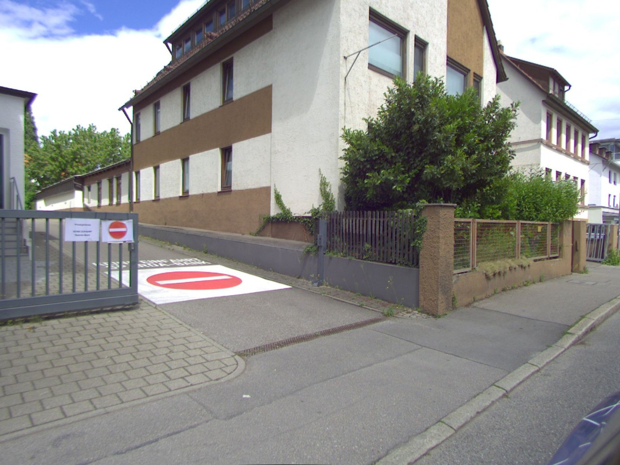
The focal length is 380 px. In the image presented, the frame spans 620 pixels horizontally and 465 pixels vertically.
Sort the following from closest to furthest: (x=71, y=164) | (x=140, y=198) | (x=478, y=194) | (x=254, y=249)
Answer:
(x=478, y=194)
(x=254, y=249)
(x=140, y=198)
(x=71, y=164)

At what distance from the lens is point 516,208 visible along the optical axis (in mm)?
10958

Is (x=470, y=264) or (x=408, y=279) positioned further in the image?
(x=470, y=264)

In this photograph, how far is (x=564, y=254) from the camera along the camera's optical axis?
11664 mm

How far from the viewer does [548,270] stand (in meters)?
10.2

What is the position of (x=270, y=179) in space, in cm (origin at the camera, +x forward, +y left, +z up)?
(1106, 116, 146)

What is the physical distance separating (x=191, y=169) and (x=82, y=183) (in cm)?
1638

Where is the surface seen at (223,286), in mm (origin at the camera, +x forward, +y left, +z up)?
(7563, 1733, -1029)

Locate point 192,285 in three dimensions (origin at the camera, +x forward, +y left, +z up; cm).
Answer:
(743, 232, -100)

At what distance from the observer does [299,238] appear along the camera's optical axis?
403 inches

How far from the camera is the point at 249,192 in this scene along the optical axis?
11.8m

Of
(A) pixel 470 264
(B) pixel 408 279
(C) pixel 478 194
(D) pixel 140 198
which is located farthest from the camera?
(D) pixel 140 198

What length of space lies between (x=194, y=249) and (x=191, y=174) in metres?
3.54

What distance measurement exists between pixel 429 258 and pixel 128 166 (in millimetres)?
17875

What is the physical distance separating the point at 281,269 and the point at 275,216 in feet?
6.36

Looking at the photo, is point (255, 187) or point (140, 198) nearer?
point (255, 187)

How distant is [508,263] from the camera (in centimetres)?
826

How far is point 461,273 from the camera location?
685 cm

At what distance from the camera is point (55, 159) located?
3783 cm

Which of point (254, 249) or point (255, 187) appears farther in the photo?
point (255, 187)

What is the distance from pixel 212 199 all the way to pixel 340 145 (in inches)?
237

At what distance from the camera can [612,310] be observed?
712cm

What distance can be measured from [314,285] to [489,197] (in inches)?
175
